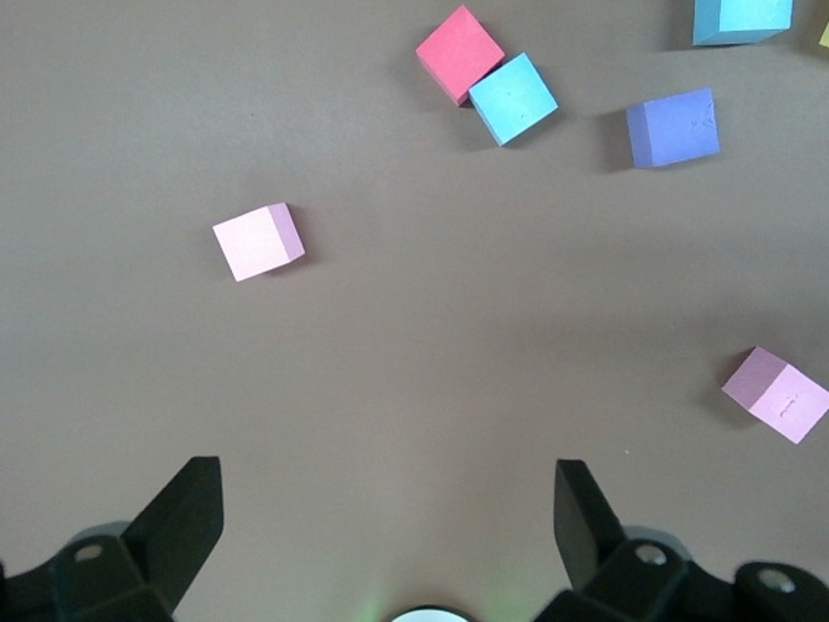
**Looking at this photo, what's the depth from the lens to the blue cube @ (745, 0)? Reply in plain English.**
49.4 cm.

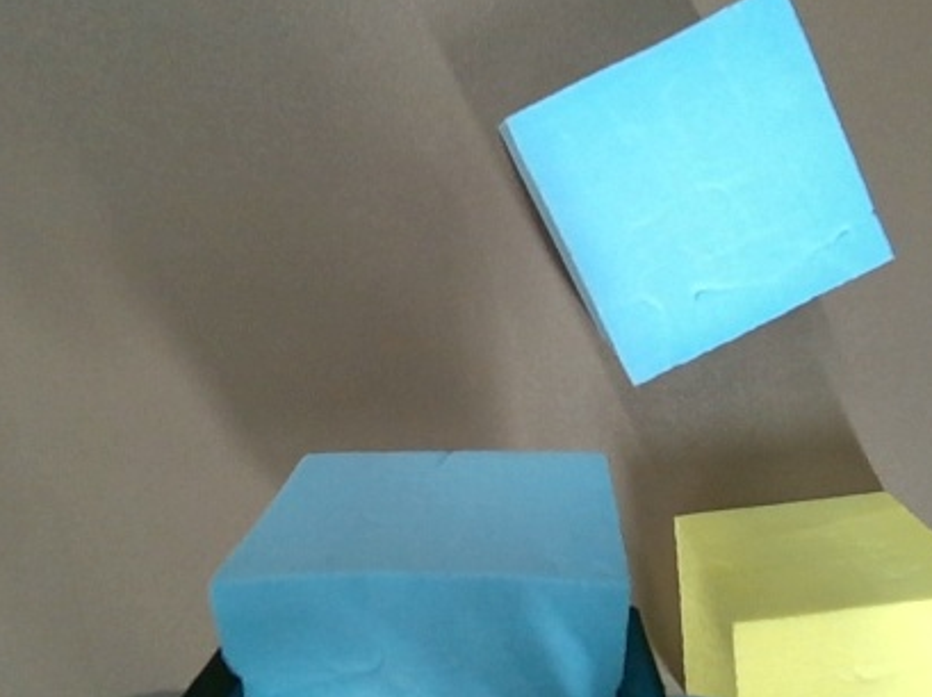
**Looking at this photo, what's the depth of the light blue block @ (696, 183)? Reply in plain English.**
17.6 cm.

